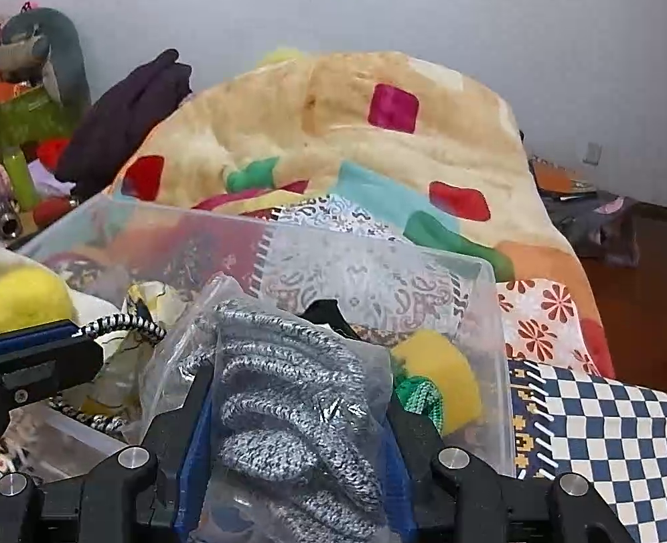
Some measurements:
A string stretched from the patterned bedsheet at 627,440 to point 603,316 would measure 1.1 meters.
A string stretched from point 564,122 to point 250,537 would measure 1.8 meters.
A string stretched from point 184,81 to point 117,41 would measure 0.9 meters.
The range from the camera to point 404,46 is 1.3 meters.
